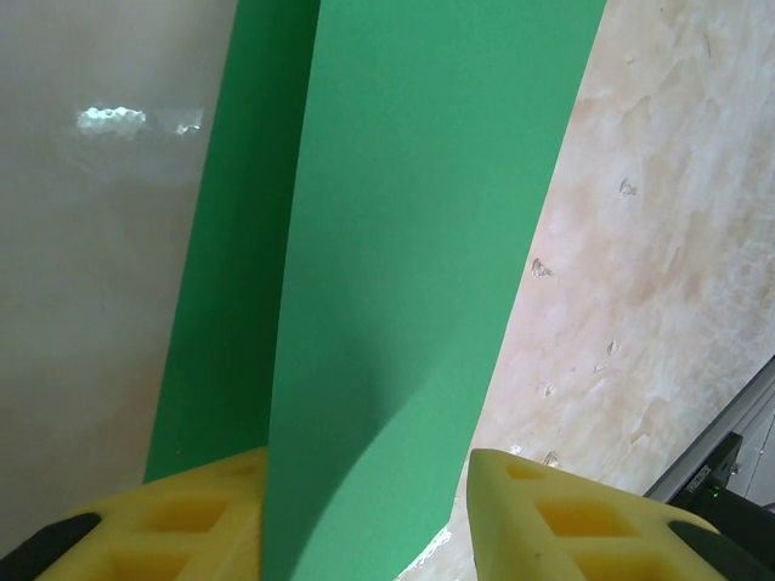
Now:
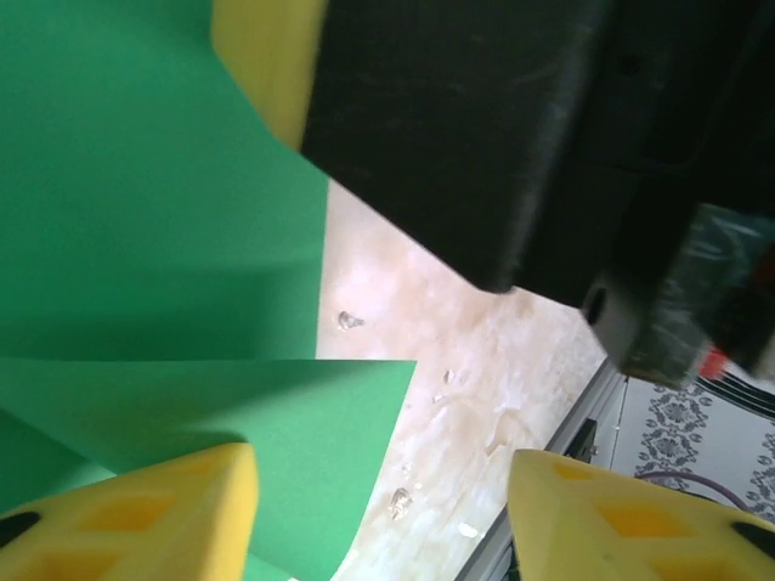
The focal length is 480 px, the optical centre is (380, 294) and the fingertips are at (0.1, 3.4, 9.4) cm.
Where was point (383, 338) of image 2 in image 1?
[565, 293]
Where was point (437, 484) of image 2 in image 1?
[584, 457]
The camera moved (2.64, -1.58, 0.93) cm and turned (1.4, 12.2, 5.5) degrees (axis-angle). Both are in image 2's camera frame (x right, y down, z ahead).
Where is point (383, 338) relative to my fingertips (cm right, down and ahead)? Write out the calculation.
Same point in image 1: (565, 293)
Lens distortion: small
Corrected for the turn = (565, 293) rotated by (-1.4, -12.2, -5.5) degrees = (455, 292)
Disparity in x = 455 − 383 = 72 px
Pixels from centre = 455 − 380 = 75 px
Depth = (focal length × move right − pixels from centre × move ahead) ÷ disparity = (480 × 2.64 − 75 × 0.93) ÷ 72 = (1267.2 − 69.75) ÷ 72 = 1197.45 ÷ 72 = 16.6 cm
Right of the camera = (x − centre x) × depth ÷ focal length = (383 − 380) × 16.6 ÷ 480 = 0.1 cm
Down from the camera = (y − centre y) × depth ÷ focal length = (338 − 294) × 16.6 ÷ 480 = 1.5 cm
From the fingertips = (right, down, depth) − fingertips = (0.1, 1.5, 16.6) − (0.1, 3.4, 9.4) = (0.0, -1.9, 7.2) cm
Between the fingers? no
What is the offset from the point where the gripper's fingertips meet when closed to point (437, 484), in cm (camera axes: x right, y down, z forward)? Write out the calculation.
Same point in image 1: (584, 457)
Lens distortion: small
Corrected for the turn = (584, 457) rotated by (-1.4, -12.2, -5.5) degrees = (487, 444)
Disparity in x = 487 − 437 = 50 px
Pixels from centre = 487 − 380 = 107 px
Depth = (focal length × move right − pixels from centre × move ahead) ÷ disparity = (480 × 2.64 − 107 × 0.93) ÷ 50 = (1267.2 − 99.51) ÷ 50 = 1167.69 ÷ 50 = 23.4 cm
Right of the camera = (x − centre x) × depth ÷ focal length = (437 − 380) × 23.4 ÷ 480 = 2.8 cm
Down from the camera = (y − centre y) × depth ÷ focal length = (484 − 294) × 23.4 ÷ 480 = 9.3 cm
From the fingertips = (right, down, depth) − fingertips = (2.8, 9.3, 23.4) − (0.1, 3.4, 9.4) = (2.7, 5.9, 14.0) cm
Between the fingers? no
